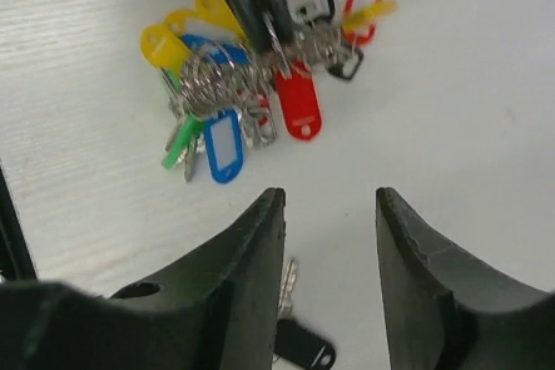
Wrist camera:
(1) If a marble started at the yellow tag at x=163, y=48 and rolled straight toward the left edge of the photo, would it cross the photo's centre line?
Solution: no
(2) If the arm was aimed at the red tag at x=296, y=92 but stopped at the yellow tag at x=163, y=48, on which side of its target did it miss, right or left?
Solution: left
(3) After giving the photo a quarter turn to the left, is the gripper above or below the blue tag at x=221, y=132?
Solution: above
